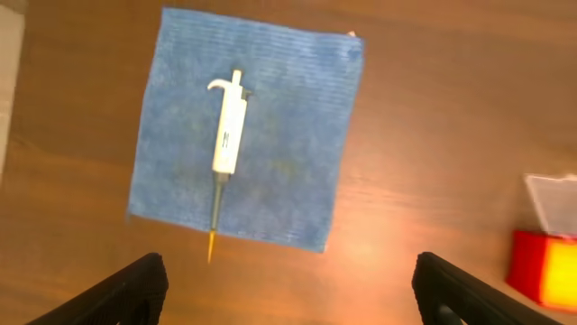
**I need to know whether the pipette at (229, 135) is less than 30 inches from the hand's fingertips. (Y/N)**
Y

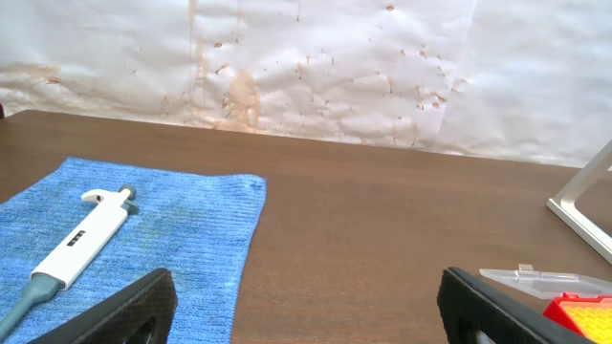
**I need to know whether the pipette at (82, 246) is less than 8 inches from the hand's fingertips. (Y/N)**
N

